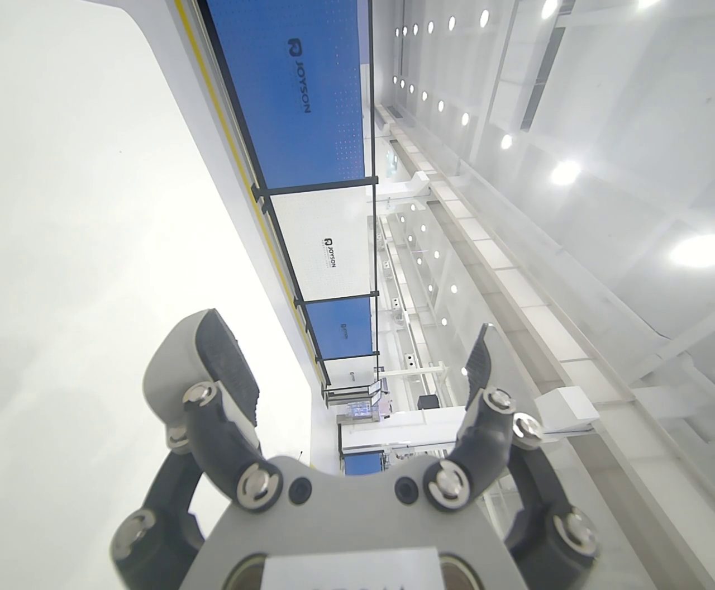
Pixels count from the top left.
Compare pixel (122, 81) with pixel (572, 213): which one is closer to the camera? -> pixel (122, 81)
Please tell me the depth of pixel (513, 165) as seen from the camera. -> 3.20 m
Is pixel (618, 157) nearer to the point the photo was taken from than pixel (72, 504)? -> no
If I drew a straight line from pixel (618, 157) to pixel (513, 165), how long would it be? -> 1.27 m
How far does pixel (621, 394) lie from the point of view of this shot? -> 2.14 m
